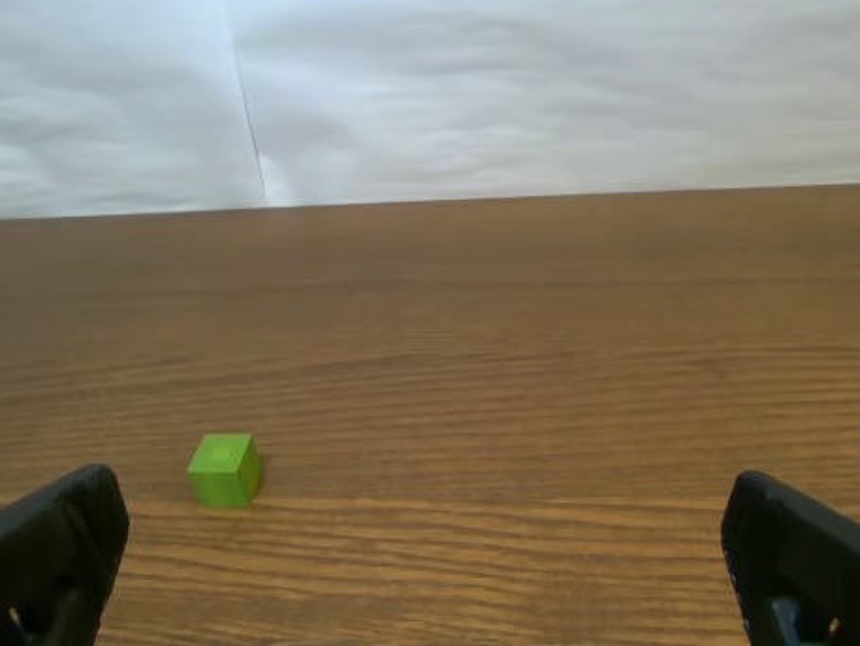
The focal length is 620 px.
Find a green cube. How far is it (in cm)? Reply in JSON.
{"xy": [224, 468], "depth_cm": 30.8}
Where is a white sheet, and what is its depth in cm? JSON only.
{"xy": [32, 96], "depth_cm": 61.2}
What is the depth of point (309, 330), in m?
0.452
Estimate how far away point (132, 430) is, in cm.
37.5
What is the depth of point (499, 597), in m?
0.264
